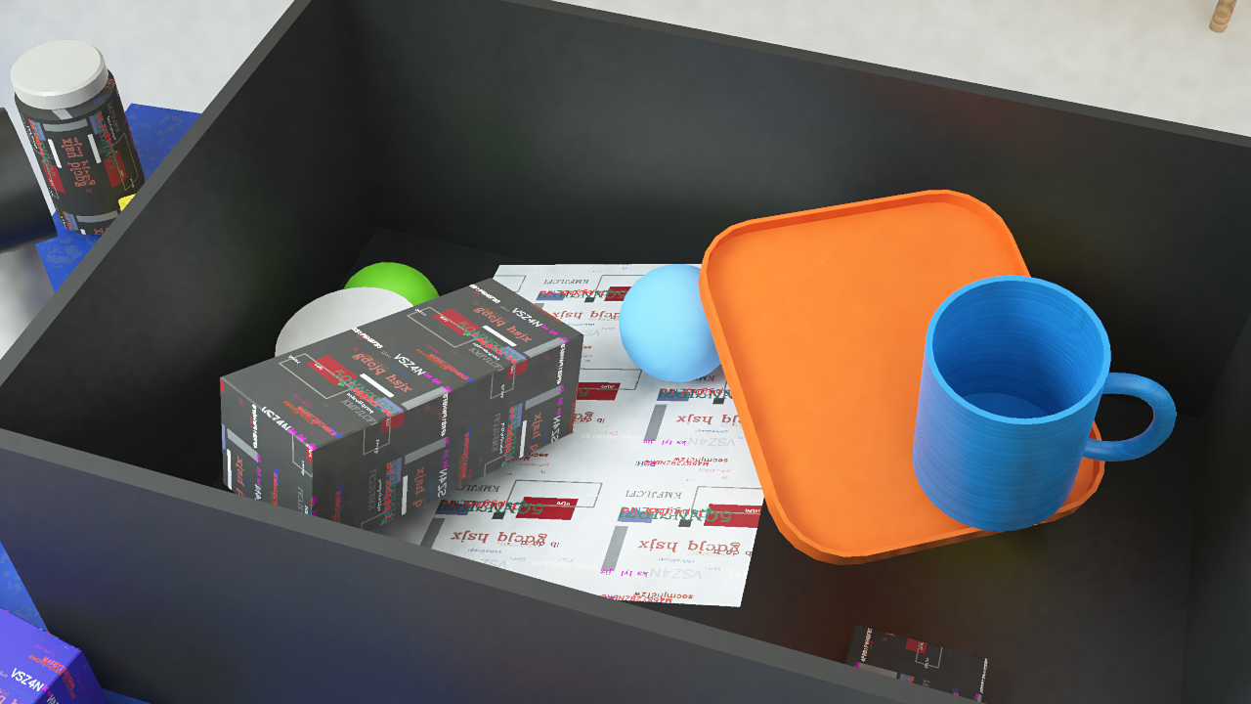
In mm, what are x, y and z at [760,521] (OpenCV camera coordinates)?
(82, 103, 893)

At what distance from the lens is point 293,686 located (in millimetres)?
736

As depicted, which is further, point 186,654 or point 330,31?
point 330,31

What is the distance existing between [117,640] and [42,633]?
0.04m

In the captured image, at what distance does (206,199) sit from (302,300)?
16.2 centimetres

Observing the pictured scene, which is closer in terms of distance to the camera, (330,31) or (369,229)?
(330,31)

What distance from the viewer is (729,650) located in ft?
1.92

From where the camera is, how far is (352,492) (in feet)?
2.30

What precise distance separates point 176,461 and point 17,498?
0.17 m

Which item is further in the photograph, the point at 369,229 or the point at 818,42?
the point at 818,42

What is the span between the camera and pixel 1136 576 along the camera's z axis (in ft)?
2.85

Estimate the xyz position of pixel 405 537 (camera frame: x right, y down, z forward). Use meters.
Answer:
(-0.115, 0.097, 0.766)

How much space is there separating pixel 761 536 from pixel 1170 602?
0.24 meters

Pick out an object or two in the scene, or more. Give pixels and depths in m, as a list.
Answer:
- tray (849, 361): 0.789 m
- jar (77, 132): 0.987 m

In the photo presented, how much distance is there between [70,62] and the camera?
3.236ft

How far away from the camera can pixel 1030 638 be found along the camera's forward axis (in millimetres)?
840

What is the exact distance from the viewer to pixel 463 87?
0.94 meters

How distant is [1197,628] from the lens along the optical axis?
81.4 cm
